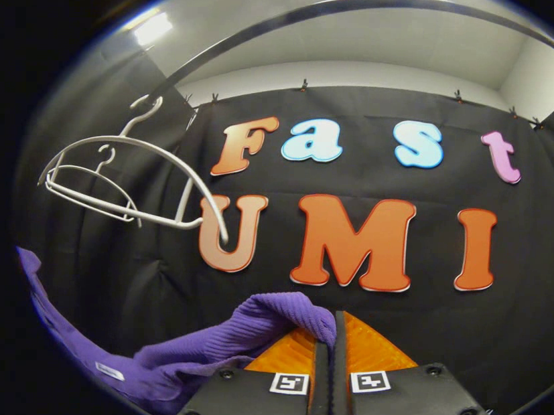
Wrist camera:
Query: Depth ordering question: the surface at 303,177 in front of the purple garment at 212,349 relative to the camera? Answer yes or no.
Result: No.
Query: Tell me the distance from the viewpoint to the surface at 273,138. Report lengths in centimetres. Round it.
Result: 88 centimetres.
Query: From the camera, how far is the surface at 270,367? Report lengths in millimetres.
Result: 74 millimetres.
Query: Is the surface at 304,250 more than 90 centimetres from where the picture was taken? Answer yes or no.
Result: No.
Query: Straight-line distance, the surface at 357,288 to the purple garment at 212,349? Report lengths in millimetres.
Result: 569 millimetres.
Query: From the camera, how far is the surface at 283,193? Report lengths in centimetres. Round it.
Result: 77 centimetres.
